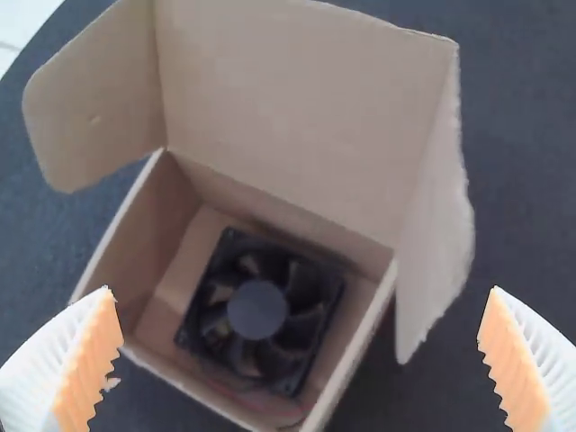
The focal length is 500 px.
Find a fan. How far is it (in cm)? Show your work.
Position in the image: (260, 311)
Endpoints: (234, 372), (287, 250)
Size in the image = √((287 − 234)² + (372 − 250)²) = 133 px
True size ≈ 9.4 cm
Depth = focal length × true size / size in the image = 500 × 9.4 / 133 = 35.3 cm
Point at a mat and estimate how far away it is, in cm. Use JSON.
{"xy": [527, 135], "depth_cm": 38.5}
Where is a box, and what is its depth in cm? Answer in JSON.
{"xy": [145, 229], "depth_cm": 33.5}
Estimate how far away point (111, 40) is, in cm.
23.4
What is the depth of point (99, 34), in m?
0.226
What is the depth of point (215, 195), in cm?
36.5
